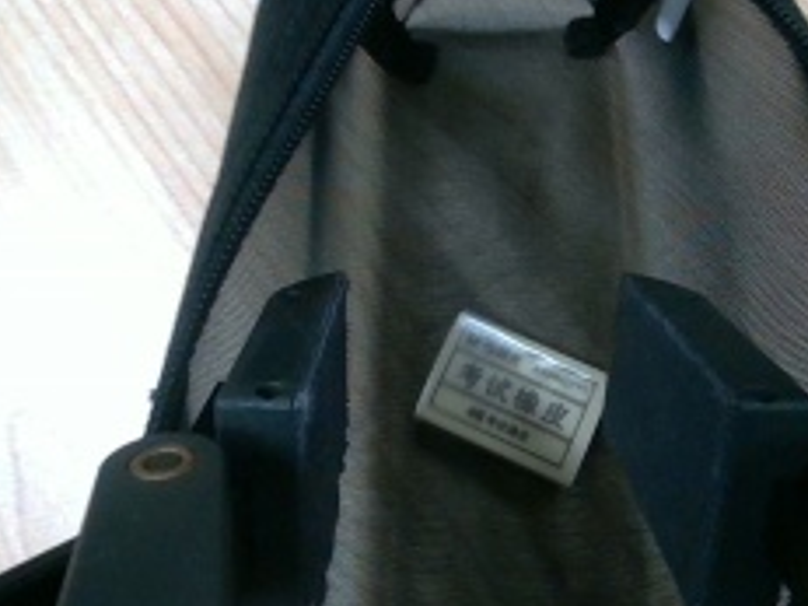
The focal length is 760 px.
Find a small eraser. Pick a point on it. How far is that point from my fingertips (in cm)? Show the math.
Where the fingertips would meet: pixel (464, 348), depth ~ 11.2 cm
Small eraser: pixel (512, 397), depth ~ 15.1 cm
Ahead = object depth - fingertip depth = 15.1 - 11.2 = 3.9 cm
Right of the fingertips ~ 1.3 cm
Down from the fingertips ~ 1.2 cm
Total distance = sqrt(ahead**2 + right**2 + down**2) = sqrt(3.9**2 + 1.3**2 + 1.2**2) = 4.3 cm
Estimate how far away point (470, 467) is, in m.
0.153
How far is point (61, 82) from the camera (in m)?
0.181
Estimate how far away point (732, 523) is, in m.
0.072
